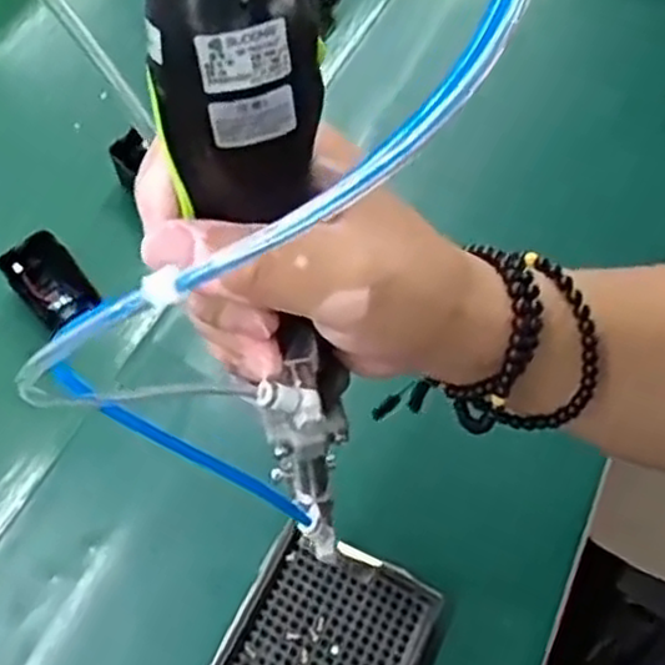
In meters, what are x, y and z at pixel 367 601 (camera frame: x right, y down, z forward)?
(0.017, 0.146, 0.494)

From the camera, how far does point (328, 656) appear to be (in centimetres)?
48.1

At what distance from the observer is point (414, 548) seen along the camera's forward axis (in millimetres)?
564

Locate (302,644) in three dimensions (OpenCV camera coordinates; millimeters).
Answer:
(-18, 165, 482)

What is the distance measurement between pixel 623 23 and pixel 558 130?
16.7 cm

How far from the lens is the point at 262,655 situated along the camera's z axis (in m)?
0.48

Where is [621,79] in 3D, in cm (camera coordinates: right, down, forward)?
(33.7, -30.1, 103.4)

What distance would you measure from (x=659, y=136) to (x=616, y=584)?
0.64 meters

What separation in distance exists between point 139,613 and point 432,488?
0.650ft

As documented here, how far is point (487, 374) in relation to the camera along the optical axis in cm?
34.2

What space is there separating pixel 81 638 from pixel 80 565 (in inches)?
1.55

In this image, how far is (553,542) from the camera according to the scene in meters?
0.57

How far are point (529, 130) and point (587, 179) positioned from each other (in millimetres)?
109

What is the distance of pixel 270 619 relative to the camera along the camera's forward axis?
0.48 metres

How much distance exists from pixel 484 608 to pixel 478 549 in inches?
1.39

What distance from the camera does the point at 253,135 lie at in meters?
0.23

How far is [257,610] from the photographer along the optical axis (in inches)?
19.09

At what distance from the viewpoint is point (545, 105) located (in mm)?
1081
